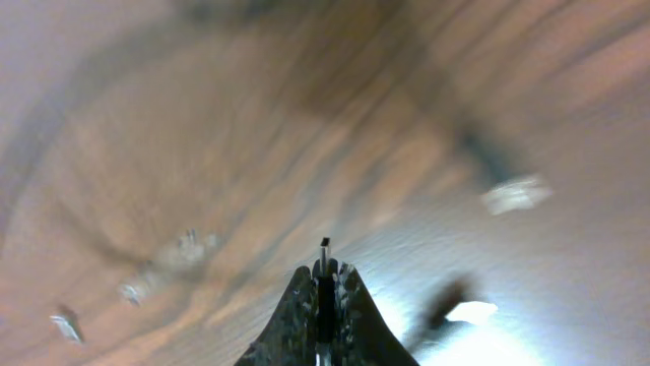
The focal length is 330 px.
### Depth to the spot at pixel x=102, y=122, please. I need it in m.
0.185 m

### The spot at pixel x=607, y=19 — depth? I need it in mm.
130 mm

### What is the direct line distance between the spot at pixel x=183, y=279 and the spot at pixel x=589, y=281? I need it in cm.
20.4 cm

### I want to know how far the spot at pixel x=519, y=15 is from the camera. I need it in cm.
13.6 cm

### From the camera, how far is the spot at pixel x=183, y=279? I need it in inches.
7.4 in

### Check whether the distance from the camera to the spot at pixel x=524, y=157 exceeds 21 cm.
no

